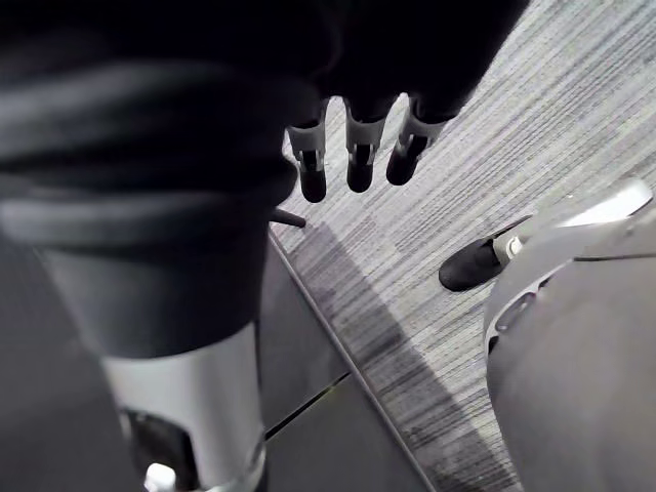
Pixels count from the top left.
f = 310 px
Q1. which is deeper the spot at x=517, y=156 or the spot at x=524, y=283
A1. The spot at x=517, y=156

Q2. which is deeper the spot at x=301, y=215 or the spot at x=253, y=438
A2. The spot at x=301, y=215

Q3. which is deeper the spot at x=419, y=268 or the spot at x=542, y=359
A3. The spot at x=419, y=268

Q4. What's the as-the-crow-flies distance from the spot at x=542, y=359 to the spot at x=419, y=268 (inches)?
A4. 20.2 in

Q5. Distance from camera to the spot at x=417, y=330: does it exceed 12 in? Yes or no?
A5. Yes

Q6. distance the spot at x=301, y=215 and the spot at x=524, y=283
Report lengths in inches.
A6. 24.5 in

